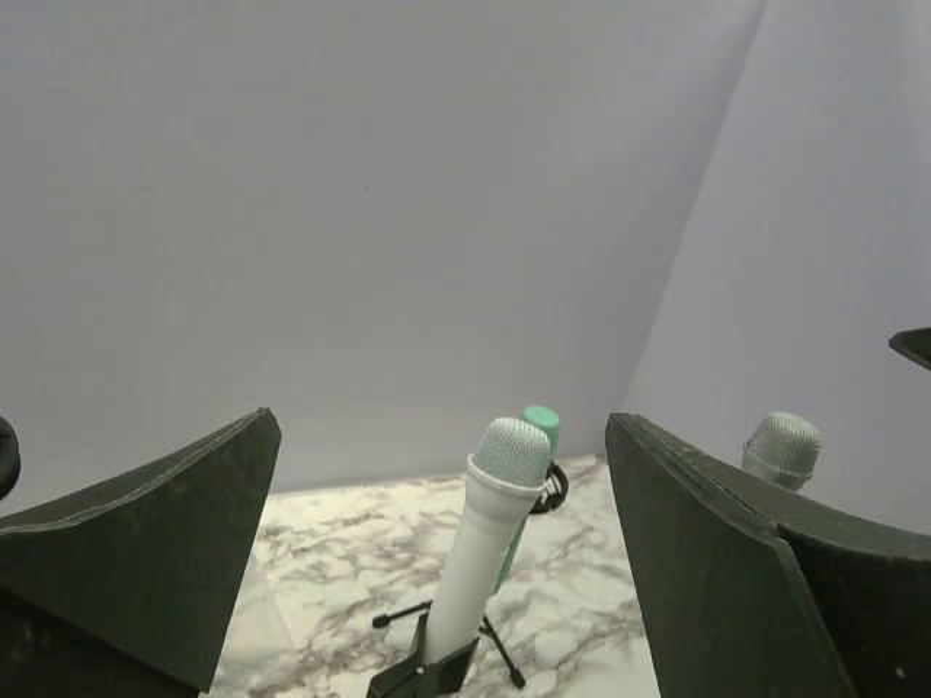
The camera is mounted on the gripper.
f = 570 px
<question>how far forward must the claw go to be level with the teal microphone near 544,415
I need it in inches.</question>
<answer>Something like 8.7in.</answer>
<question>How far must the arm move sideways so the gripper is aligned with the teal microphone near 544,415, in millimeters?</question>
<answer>That's 78mm right.</answer>
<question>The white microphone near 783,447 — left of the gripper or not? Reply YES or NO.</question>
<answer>NO.</answer>
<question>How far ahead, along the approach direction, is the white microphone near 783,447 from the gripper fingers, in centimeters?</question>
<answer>Around 12.8cm to go.</answer>
